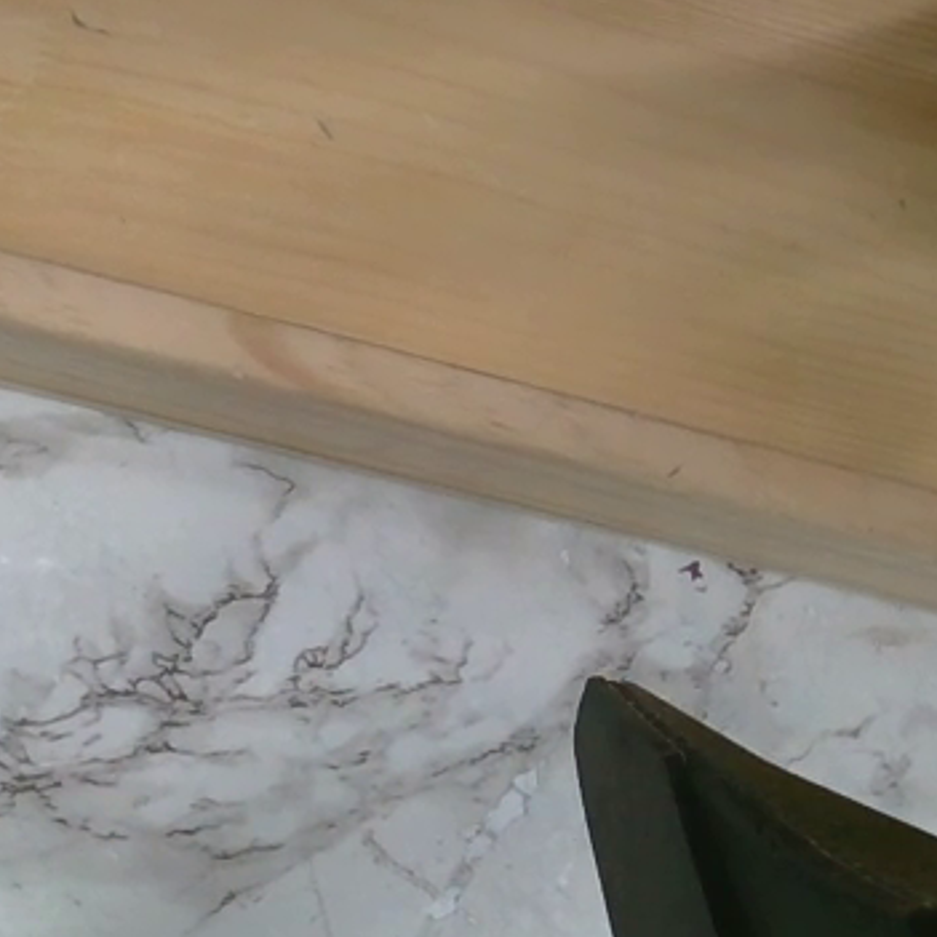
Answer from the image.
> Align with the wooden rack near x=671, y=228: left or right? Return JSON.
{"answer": "right"}
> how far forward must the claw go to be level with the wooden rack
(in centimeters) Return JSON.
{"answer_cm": 19.3}
